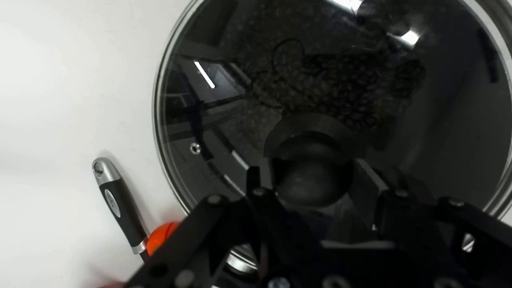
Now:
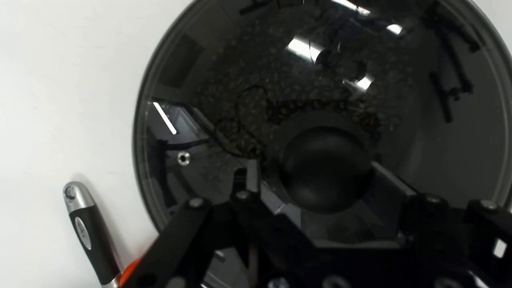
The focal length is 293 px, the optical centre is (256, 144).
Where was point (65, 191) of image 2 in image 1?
[93, 166]
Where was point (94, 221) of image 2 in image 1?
[121, 192]
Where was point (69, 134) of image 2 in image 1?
[93, 114]
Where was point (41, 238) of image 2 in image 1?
[76, 206]
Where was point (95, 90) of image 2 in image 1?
[113, 73]
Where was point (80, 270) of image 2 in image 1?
[112, 234]
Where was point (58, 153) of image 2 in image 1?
[84, 131]
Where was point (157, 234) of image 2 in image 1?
[178, 204]
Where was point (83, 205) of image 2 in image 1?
[110, 178]
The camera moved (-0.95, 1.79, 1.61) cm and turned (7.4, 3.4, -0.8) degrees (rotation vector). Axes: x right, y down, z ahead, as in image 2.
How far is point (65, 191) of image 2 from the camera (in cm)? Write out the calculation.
Match in image 1: (93, 166)
Lens distortion: small
Corrected for the turn = (93, 166) rotated by (-7.4, -3.4, 0.8) degrees = (66, 204)
Parallax in y = 204 - 191 = 13 px
Pixels from centre = 204 - 144 = 60 px
Depth = (focal length * move down - pixels from centre * move ahead) / parallax = (293 * 1.79 - 60 * 1.61) / 13 = (524.47 - 96.6) / 13 = 427.87 / 13 = 32.9 cm
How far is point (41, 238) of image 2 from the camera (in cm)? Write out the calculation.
Match in image 1: (76, 206)
Lens distortion: small
Corrected for the turn = (76, 206) rotated by (-7.4, -3.4, 0.8) degrees = (42, 247)
Parallax in y = 247 - 238 = 9 px, too small to triangulate
Estimated depth: about 35.6 cm
